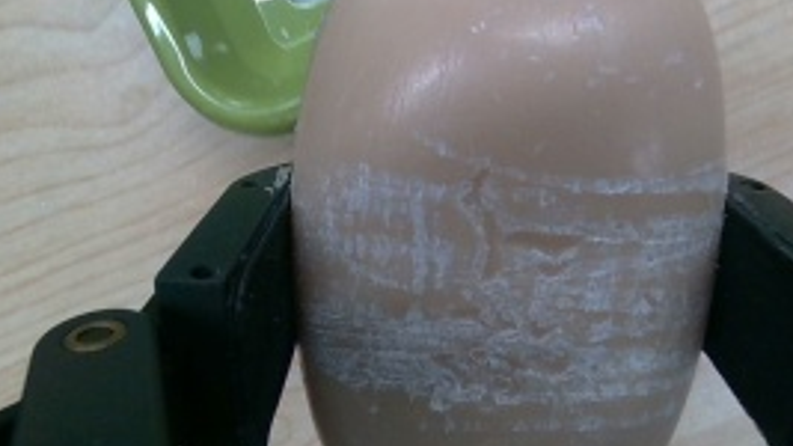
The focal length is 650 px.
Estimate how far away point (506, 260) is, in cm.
6.6
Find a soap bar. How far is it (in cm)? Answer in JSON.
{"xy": [509, 182], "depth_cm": 6.4}
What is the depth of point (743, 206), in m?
0.080
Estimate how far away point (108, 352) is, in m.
0.064
